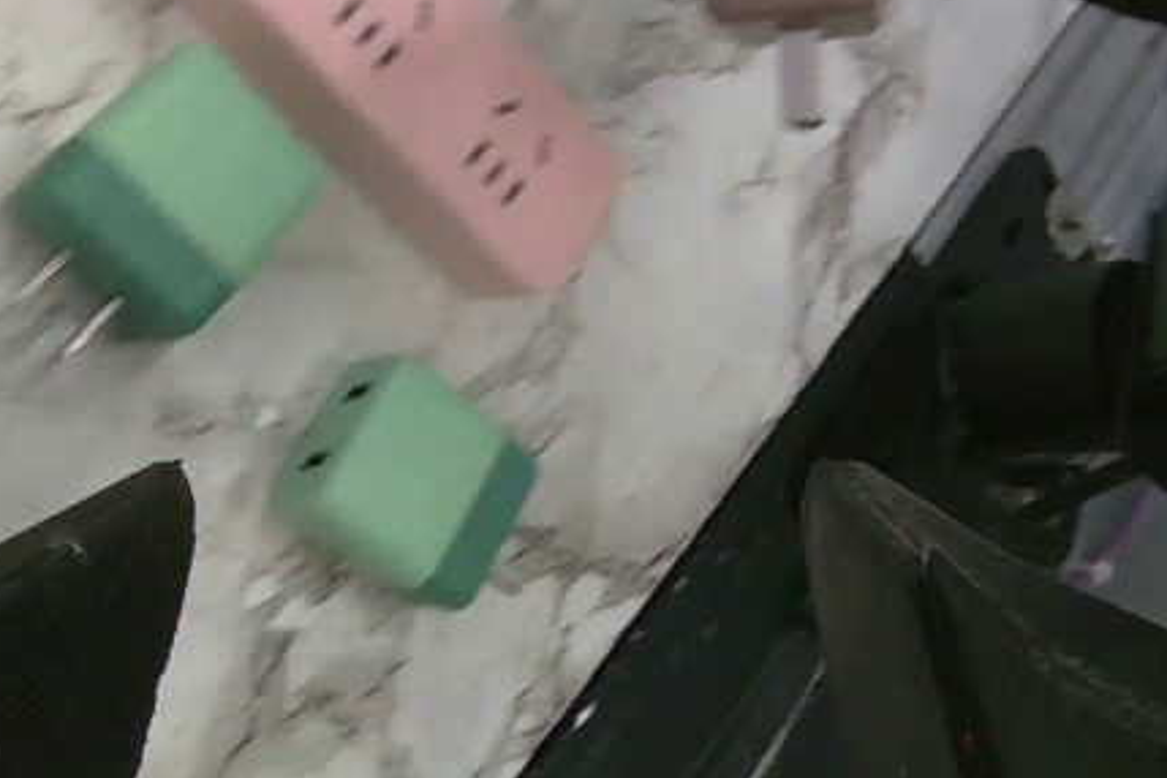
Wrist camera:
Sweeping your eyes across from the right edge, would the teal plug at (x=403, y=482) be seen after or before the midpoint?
after

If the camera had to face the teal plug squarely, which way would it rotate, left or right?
left

